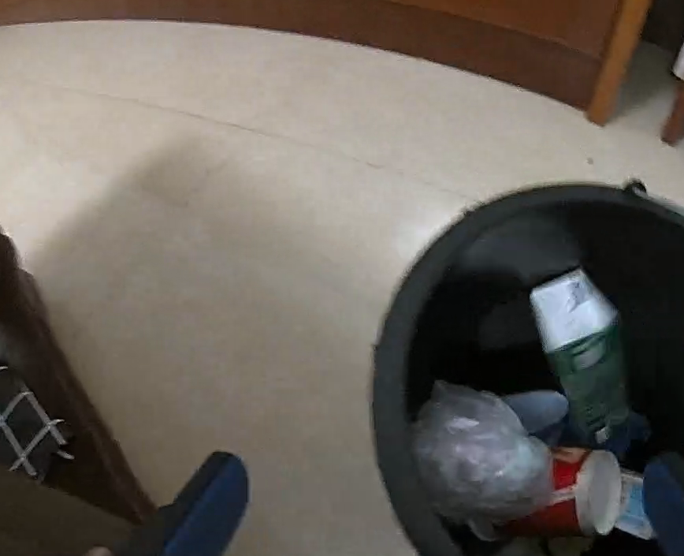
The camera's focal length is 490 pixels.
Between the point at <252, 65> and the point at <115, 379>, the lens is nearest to the point at <115, 379>.
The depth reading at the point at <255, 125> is 695 mm.
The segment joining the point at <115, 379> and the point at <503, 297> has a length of 415 mm.
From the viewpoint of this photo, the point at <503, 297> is 300 mm away.
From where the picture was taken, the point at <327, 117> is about 683 mm away.
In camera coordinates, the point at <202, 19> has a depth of 926 mm.
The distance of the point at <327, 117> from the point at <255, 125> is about 109 mm.
